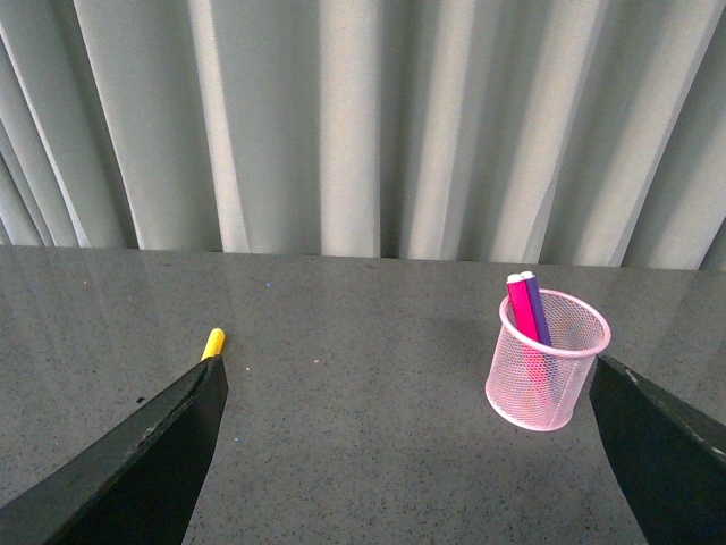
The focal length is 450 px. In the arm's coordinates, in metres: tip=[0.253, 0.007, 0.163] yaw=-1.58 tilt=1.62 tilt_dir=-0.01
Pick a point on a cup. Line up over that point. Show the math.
Cup: at (547, 361)
Going straight down, the gripper lands: below the image
Error right in the image ~ 0.143 m
Error up in the image ~ 0.209 m
Image right, in the arm's axes = (cos(yaw), sin(yaw)) = (cos(-1.58), sin(-1.58)) = (-0.009, -1.000)
Image up, in the arm's axes = (-sin(yaw), cos(yaw)) = (1.000, -0.009)
Move = error right * image right + error up * image up = 0.143 * (-0.009, -1.000) + 0.209 * (1.000, -0.009) = (0.208, -0.145) m
Target = tip + move = (0.253, 0.007) + (0.208, -0.145) = (0.461, -0.138) m
Length of the move = sqrt(0.208**2 + (-0.145)**2) = 0.254 m
Lined up before the move (within 0.02 m)? 0.254 >= 0.02, so no
